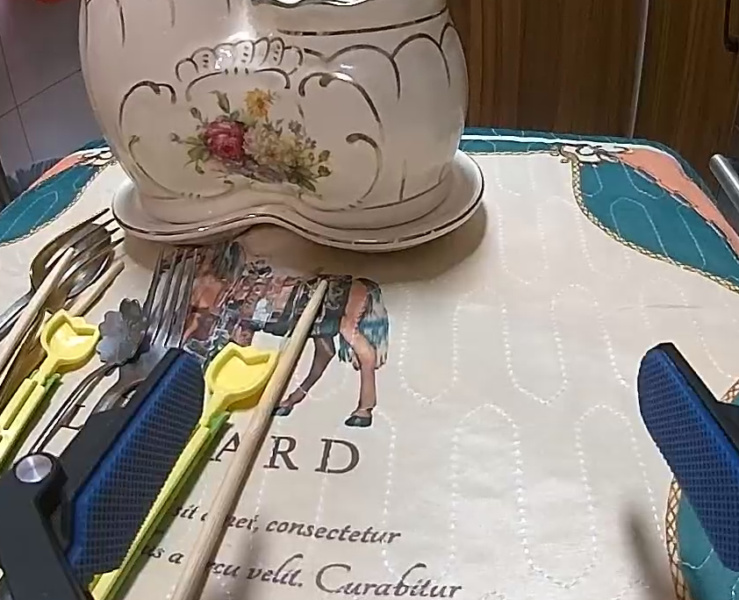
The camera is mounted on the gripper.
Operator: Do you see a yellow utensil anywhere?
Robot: Yep
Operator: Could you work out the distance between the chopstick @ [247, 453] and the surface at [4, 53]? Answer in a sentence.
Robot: The Euclidean distance from the chopstick @ [247, 453] to the surface at [4, 53] measures 100.6 centimeters.
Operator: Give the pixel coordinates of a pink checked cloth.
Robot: This photo doesn't show any pink checked cloth.
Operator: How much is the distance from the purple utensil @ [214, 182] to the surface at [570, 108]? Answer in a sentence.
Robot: This image doesn't seem to have a purple utensil in it.
